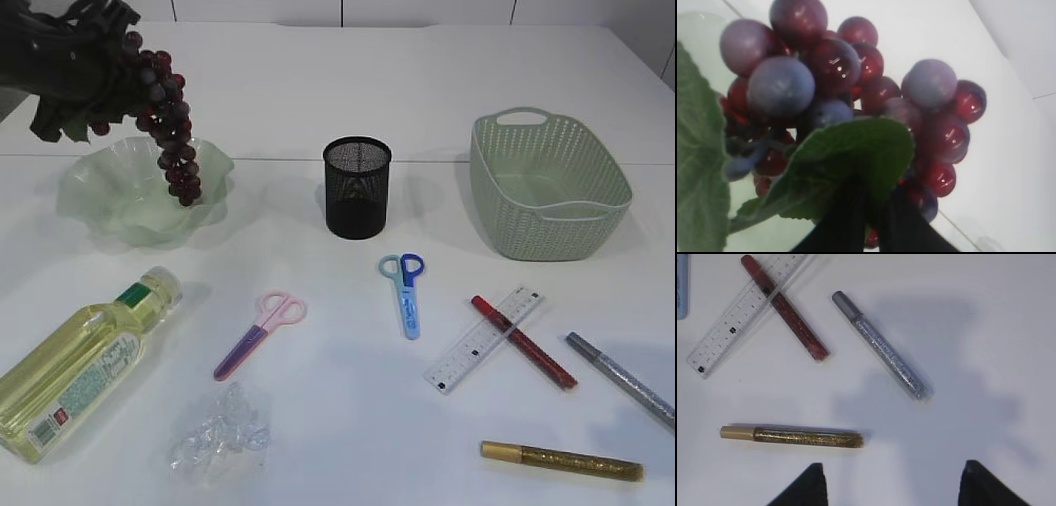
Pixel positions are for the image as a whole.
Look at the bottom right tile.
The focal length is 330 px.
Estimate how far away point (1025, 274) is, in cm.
30.7
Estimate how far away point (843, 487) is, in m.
0.298
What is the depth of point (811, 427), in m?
0.307
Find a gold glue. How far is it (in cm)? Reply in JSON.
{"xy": [792, 435], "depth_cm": 29.6}
